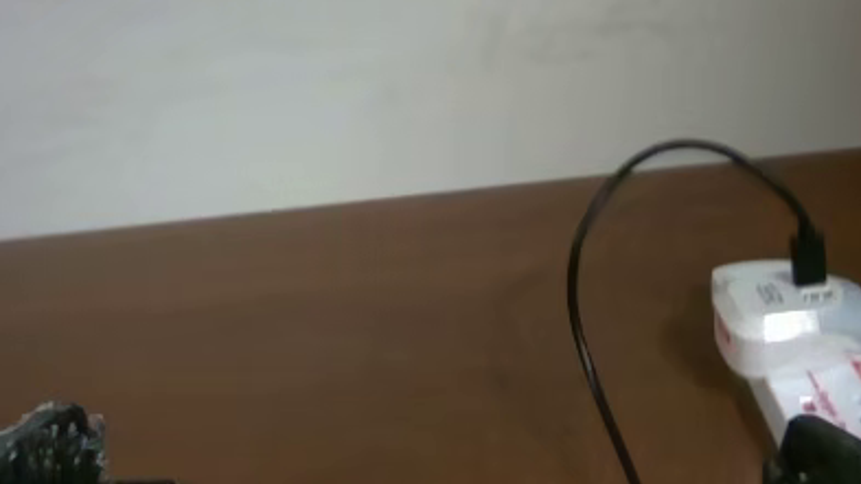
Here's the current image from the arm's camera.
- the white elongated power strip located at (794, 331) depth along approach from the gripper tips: 8.2 inches.
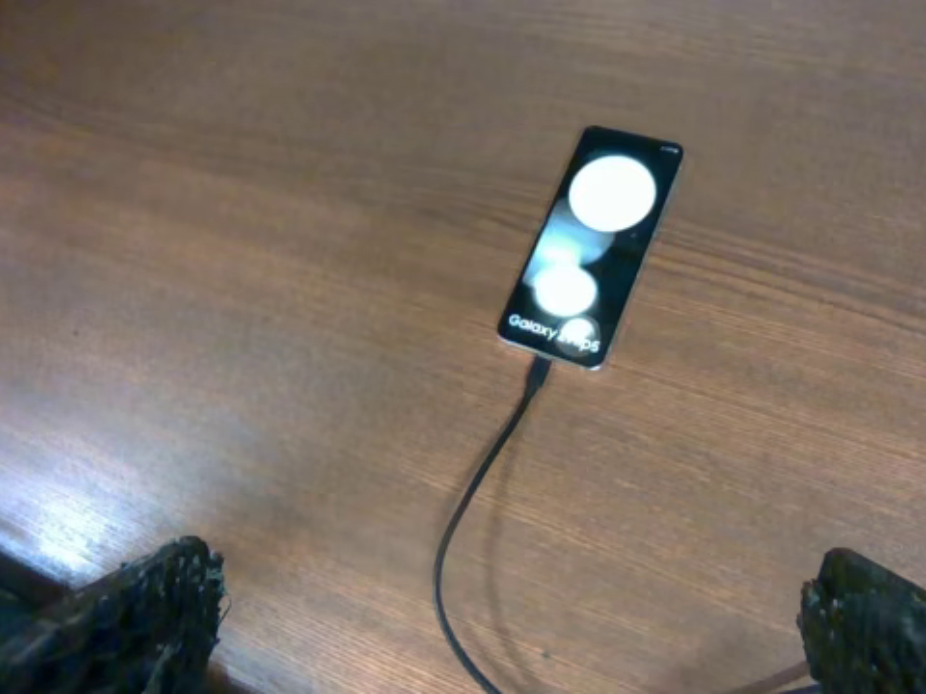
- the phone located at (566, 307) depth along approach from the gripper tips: 11.8 inches.
